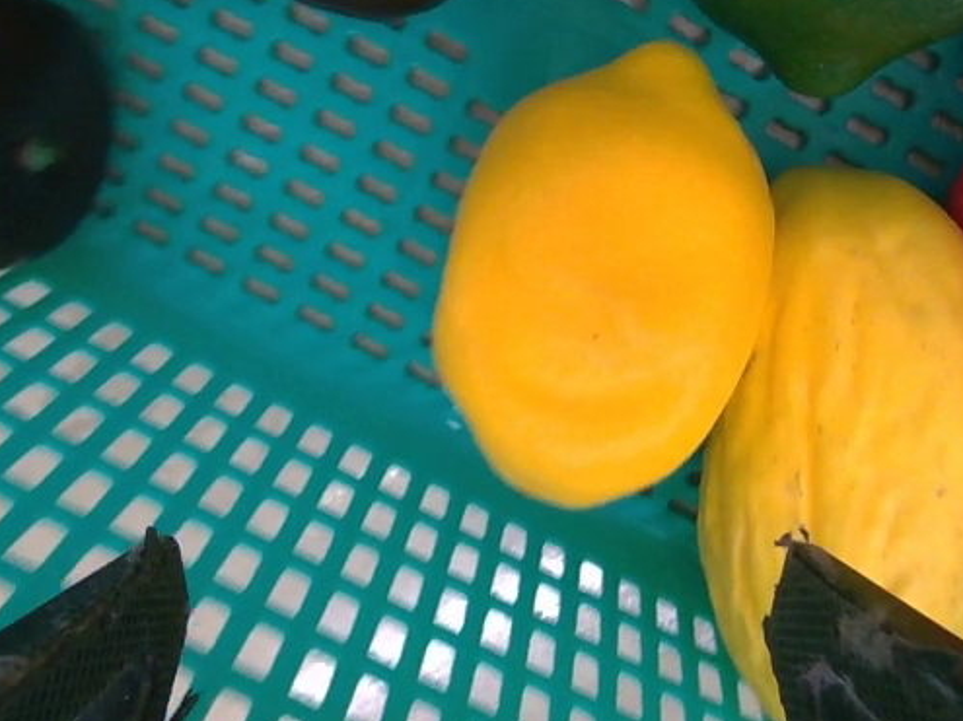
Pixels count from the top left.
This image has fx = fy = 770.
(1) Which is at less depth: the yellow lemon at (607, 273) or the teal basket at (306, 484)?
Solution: yellow lemon
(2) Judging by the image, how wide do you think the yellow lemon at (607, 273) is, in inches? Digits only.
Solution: 2.5
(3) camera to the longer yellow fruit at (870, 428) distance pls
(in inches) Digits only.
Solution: 5.3
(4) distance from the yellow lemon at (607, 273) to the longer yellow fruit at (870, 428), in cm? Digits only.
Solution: 5.6
